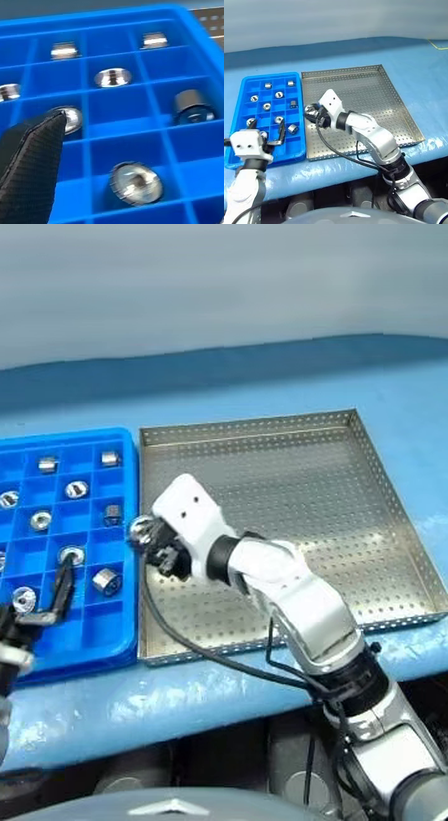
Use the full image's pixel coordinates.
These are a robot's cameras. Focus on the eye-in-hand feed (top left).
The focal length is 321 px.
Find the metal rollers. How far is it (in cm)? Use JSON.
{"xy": [134, 182], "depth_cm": 19.0}
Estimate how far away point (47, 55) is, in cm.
33.6
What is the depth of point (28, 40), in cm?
33.5
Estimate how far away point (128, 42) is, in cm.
34.9
